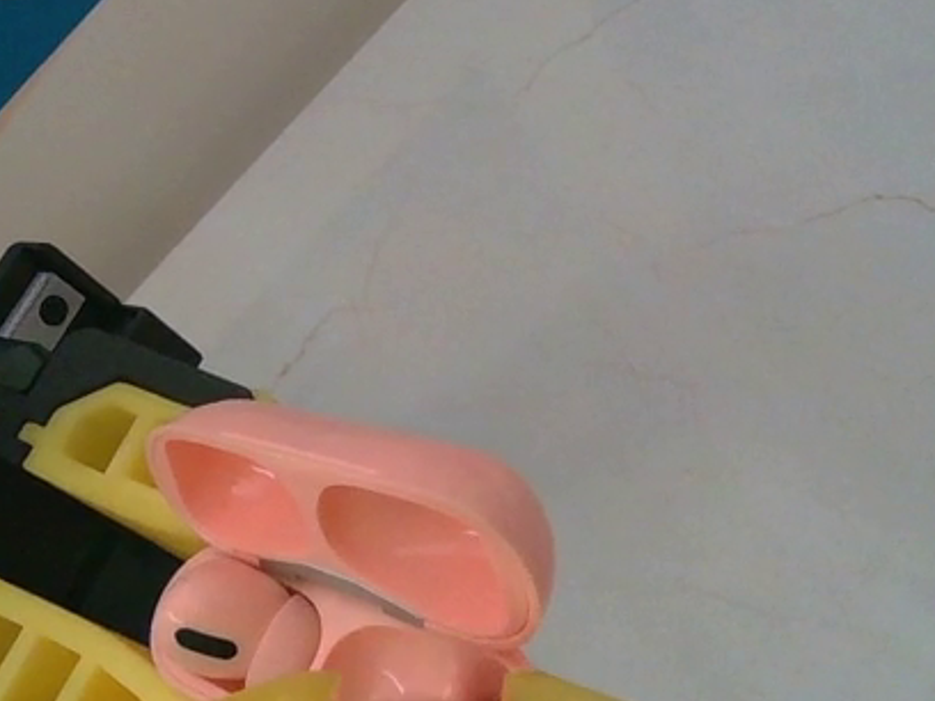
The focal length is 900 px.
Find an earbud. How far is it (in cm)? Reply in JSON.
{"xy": [228, 624], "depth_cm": 11.2}
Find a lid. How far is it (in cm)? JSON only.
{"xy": [431, 525], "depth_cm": 9.9}
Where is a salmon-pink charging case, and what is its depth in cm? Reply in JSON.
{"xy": [376, 555], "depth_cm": 10.5}
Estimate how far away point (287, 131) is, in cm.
63.1
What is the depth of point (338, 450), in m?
0.099
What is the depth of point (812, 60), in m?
0.393
